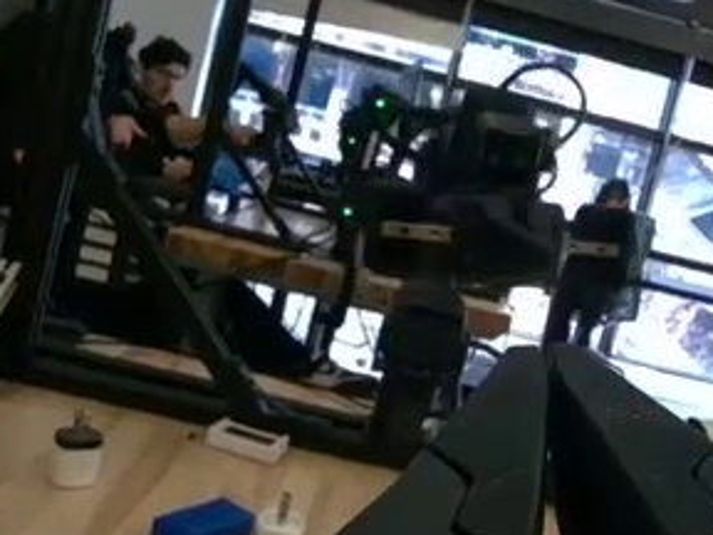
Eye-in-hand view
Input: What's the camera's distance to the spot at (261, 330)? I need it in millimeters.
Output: The camera is 1937 mm from the spot at (261, 330).
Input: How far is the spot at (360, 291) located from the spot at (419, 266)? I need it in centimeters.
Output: Close to 119.7 cm.
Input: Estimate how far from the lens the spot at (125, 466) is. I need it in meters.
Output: Its depth is about 0.652 m.
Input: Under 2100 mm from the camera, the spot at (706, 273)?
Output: no
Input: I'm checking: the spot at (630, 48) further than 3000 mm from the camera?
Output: yes
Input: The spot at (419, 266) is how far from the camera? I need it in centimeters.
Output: Roughly 52.9 cm.
